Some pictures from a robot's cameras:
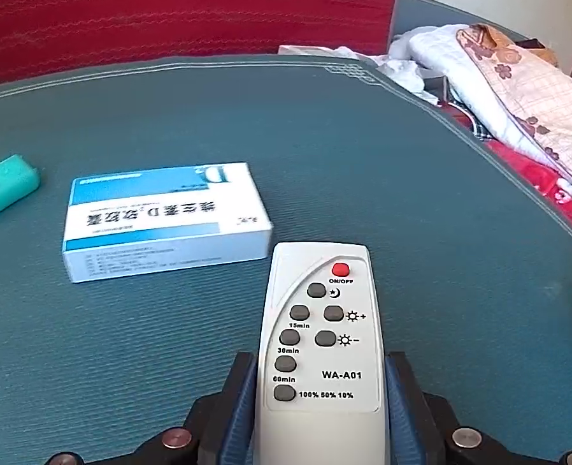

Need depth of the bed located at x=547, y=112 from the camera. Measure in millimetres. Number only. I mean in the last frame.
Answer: 1225
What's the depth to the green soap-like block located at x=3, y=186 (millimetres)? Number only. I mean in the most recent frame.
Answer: 214
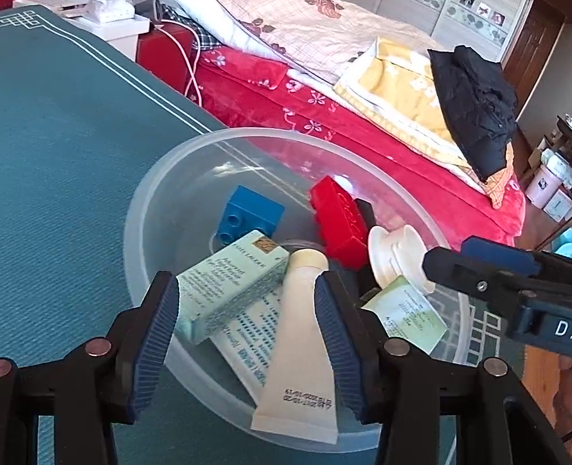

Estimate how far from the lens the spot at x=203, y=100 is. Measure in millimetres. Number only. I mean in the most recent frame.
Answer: 1320
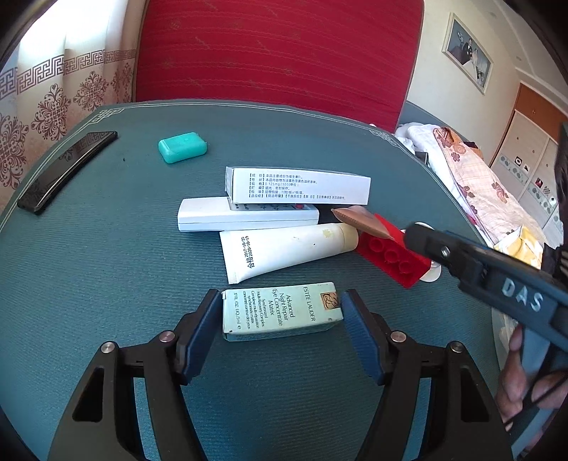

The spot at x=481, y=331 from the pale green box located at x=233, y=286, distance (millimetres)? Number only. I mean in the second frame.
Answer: 202
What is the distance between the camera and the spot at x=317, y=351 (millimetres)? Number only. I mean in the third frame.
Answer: 116
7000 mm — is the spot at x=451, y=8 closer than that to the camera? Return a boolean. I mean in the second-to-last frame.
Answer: true
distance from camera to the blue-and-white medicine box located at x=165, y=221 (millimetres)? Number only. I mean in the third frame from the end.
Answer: 198
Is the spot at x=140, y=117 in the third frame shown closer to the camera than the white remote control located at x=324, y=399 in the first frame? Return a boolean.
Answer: false
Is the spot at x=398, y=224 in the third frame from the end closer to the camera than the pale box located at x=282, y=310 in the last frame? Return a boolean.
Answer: false
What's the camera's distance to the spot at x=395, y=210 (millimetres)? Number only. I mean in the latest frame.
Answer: 239
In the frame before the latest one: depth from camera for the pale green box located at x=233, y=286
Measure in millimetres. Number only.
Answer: 153
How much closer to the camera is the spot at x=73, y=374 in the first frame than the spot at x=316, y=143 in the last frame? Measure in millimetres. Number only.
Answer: 168
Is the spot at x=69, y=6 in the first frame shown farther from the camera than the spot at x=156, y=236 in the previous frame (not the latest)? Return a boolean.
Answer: true
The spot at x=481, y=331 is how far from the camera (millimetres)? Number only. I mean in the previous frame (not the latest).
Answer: 234
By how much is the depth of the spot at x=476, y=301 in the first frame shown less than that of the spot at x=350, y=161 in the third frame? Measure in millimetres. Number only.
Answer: 78
